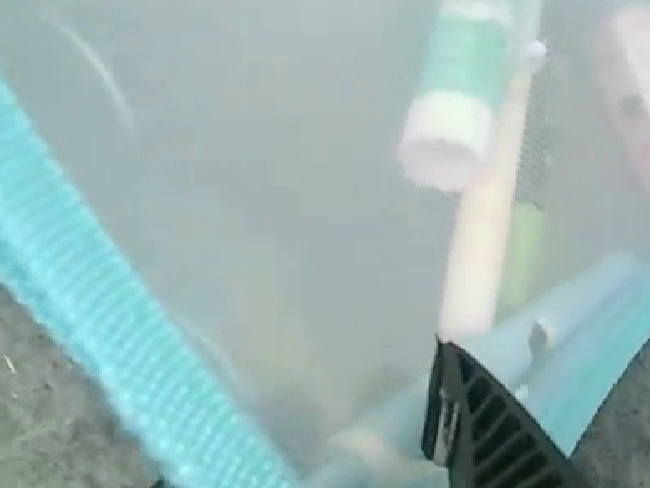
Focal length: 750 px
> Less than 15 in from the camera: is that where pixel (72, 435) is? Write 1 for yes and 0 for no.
1
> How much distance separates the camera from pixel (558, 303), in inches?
About 7.1 in
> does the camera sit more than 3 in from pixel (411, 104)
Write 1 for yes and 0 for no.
1
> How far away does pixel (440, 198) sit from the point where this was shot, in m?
About 0.181 m
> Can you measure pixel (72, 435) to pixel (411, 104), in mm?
About 109 mm
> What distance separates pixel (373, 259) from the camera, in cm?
About 16.8 cm
